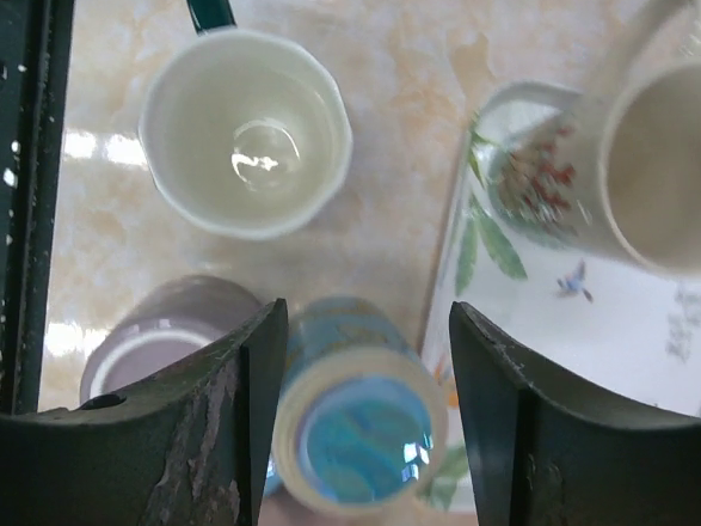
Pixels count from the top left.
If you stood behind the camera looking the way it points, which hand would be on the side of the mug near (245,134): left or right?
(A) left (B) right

A

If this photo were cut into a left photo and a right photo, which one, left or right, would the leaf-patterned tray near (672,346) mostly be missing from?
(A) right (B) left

B

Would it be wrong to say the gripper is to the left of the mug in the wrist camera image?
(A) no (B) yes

B

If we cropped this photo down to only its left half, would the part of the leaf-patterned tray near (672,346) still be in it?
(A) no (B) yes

A

